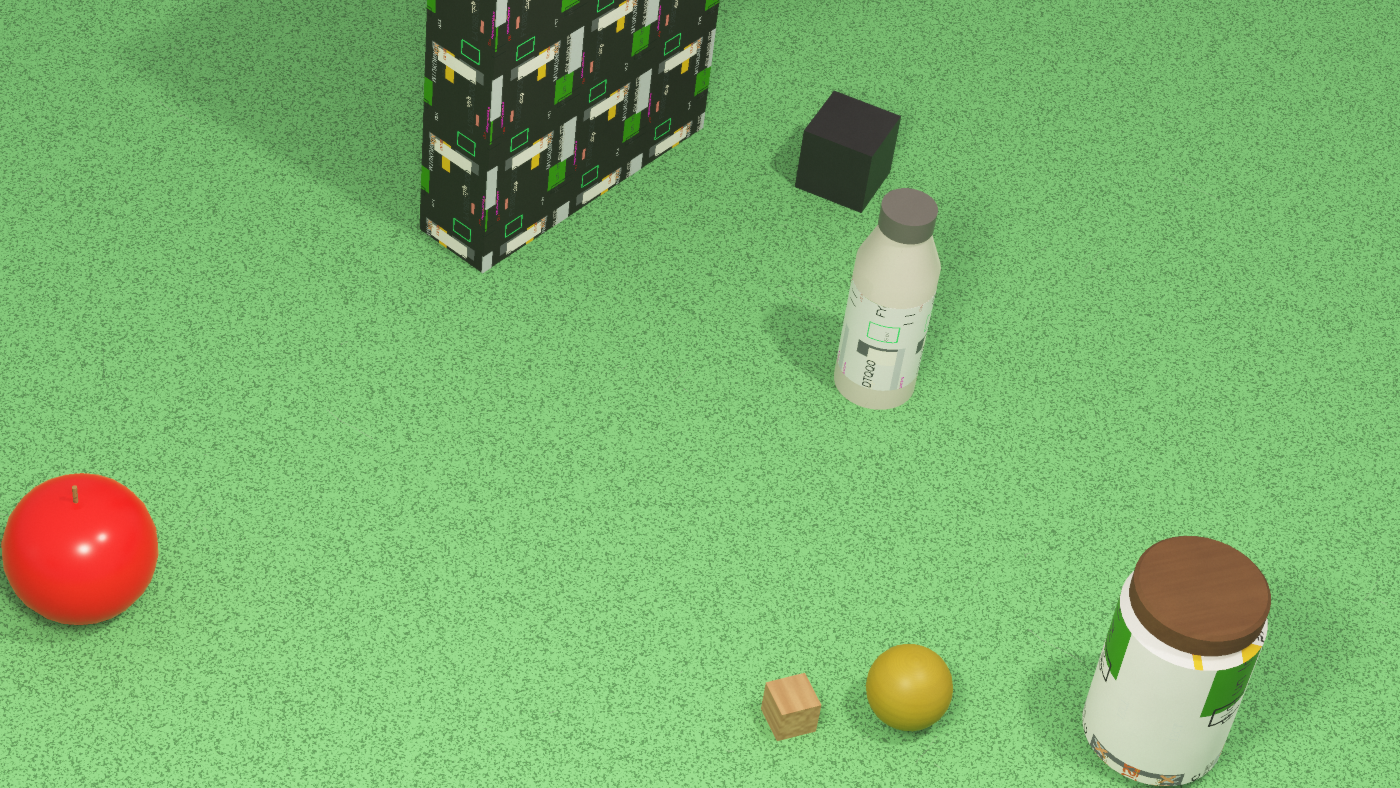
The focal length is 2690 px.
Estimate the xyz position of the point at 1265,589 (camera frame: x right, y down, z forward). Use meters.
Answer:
(0.266, 0.092, 1.263)

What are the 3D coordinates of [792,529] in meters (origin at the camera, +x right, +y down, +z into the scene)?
(0.049, 0.071, 1.417)

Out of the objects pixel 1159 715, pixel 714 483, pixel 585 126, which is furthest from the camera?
pixel 585 126

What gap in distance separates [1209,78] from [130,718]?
2.706 feet

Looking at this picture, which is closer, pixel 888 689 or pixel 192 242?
pixel 888 689

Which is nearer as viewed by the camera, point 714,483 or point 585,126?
point 714,483

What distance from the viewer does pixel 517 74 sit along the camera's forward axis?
4.744 feet

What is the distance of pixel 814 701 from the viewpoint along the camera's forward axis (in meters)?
1.310

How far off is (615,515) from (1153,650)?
0.305 metres

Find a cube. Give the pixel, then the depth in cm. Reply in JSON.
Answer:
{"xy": [847, 151], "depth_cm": 157.5}

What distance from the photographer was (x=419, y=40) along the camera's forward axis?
1674 millimetres

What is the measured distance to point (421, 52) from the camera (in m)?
1.666

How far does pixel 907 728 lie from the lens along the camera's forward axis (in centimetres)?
131.2

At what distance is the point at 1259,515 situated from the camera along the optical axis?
4.782 ft

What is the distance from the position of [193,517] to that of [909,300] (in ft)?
1.283

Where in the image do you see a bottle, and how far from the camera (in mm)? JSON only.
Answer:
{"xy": [890, 303], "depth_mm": 1429}

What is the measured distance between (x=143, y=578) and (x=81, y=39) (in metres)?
0.468

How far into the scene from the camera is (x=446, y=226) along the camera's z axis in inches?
60.27

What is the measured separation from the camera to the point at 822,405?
4.868 feet
